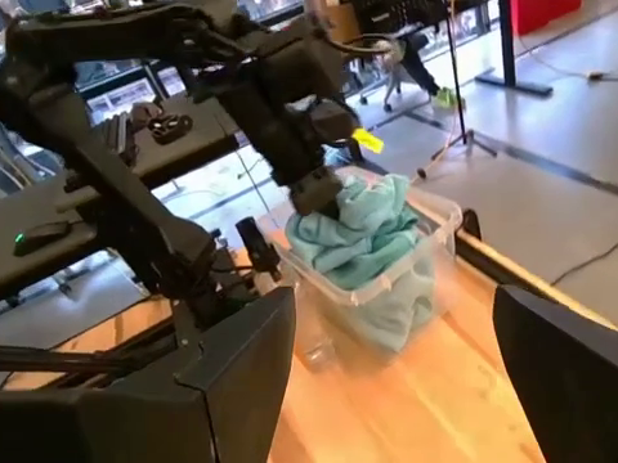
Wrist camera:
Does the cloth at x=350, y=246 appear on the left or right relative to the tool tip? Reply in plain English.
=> To bring the tool in line with the cloth at x=350, y=246, nudge it left.
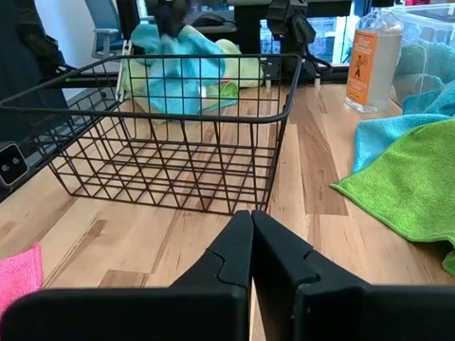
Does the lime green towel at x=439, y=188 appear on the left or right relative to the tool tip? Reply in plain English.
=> To bring the tool in line with the lime green towel at x=439, y=188, nudge it right.
